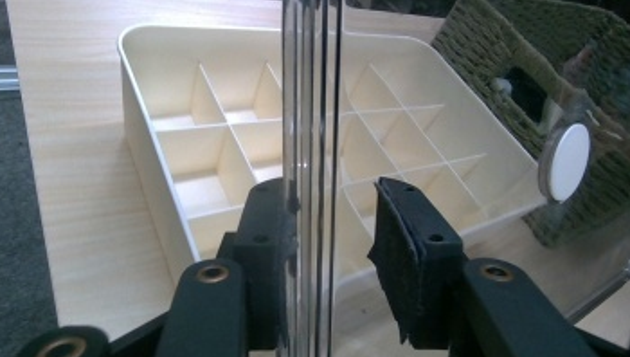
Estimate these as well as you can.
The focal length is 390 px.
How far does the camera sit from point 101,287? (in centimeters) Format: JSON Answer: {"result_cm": 21.1}
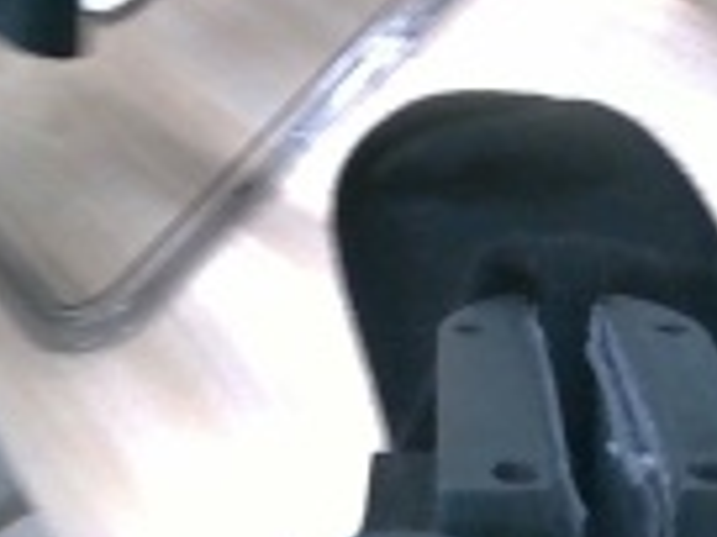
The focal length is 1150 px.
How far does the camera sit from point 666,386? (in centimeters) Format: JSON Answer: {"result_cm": 9.1}
